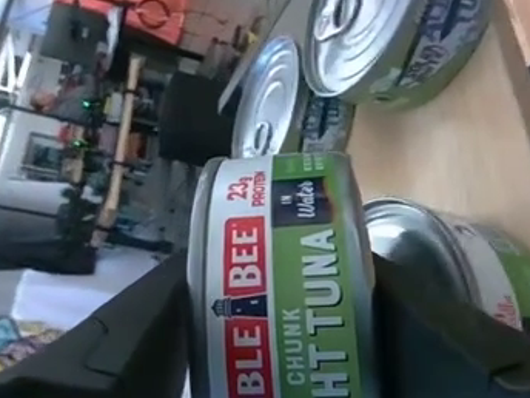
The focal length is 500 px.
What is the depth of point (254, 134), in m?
0.283
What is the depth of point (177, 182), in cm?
410.6
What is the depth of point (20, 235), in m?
4.104
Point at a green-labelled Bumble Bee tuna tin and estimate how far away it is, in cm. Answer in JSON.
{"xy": [279, 324], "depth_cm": 8.2}
